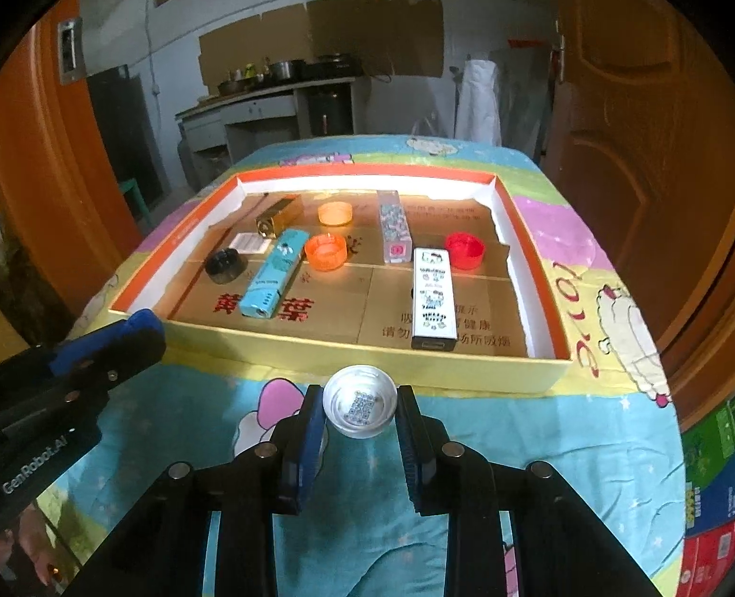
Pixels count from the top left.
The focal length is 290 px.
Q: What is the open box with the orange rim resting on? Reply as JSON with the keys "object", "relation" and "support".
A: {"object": "open box with orange rim", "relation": "on", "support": "table covered with a colourful cartoon cloth"}
Q: What's the 3D distance the white cap seen at (x=361, y=407) to the cartoon cloth seen at (x=534, y=420)?
A: 93 mm
Q: From the camera, how far is point (x=206, y=397)?
A: 144 mm
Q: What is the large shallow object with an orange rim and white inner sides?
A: It is an open box or tray with a brown cardboard bottom.
Q: Give me the depth of the cartoon cloth seen at (x=534, y=420).
A: 125 mm
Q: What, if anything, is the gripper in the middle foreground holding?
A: It is holding a round white cap with a QR-like code on it between its two black fingers.
